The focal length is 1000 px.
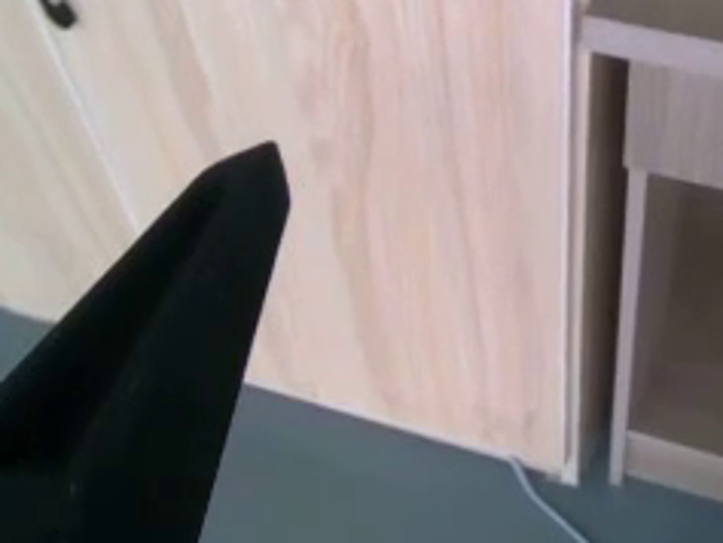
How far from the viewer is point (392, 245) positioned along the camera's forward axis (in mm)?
882

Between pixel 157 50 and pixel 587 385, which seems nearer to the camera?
pixel 157 50

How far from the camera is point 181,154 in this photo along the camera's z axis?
0.902m

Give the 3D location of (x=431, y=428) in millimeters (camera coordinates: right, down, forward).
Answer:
(82, 174, 1112)

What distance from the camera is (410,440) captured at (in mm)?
1205

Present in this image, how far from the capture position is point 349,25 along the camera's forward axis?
705 millimetres

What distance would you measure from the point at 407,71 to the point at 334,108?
0.082 metres

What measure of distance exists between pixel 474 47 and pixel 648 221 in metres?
0.222

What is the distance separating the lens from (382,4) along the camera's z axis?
677mm

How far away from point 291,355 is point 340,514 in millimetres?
202

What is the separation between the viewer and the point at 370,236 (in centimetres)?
88.4

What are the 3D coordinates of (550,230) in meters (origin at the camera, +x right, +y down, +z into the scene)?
(0.152, -0.031, 0.780)

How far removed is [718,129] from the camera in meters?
0.646

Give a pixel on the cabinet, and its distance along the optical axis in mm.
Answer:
[303, 44], 737 mm

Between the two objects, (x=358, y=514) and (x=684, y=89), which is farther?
(x=358, y=514)

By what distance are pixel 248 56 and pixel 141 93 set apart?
13.0 centimetres

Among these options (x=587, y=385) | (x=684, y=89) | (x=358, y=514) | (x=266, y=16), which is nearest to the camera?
(x=684, y=89)

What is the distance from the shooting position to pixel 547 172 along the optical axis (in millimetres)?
733
